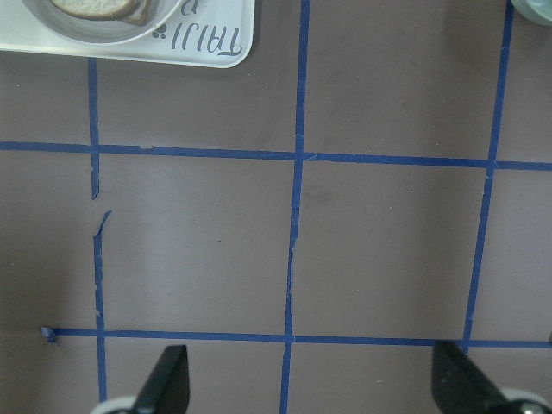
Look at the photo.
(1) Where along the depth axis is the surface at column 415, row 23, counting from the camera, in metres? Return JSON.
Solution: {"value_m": 0.46}
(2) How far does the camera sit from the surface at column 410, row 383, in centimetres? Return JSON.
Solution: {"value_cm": 54}
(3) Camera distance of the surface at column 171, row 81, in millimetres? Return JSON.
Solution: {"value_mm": 465}
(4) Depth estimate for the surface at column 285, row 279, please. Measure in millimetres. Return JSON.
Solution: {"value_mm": 512}
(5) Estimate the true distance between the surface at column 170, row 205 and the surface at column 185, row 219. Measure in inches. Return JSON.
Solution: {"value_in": 1}
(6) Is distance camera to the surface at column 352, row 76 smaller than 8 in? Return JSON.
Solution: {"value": false}
